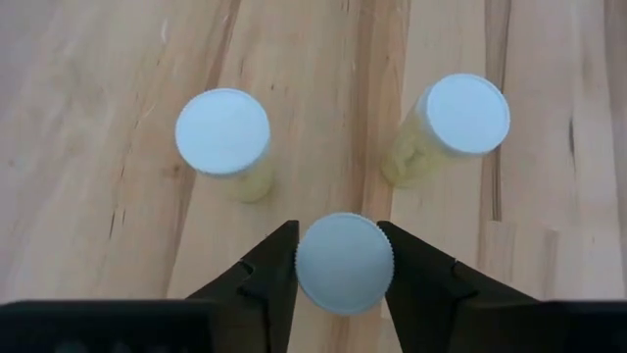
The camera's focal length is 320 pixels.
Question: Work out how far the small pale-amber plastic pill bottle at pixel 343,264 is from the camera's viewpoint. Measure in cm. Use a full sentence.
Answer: Seen from the camera, the small pale-amber plastic pill bottle at pixel 343,264 lies at a depth of 8.2 centimetres.

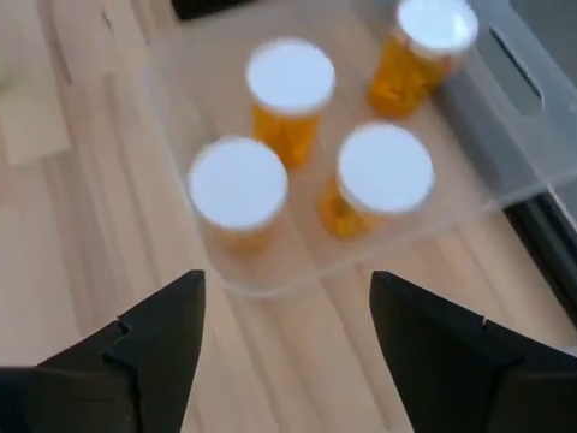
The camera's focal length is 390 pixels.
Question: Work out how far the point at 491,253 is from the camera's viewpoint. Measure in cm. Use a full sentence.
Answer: Seen from the camera, the point at 491,253 lies at a depth of 25.4 centimetres.

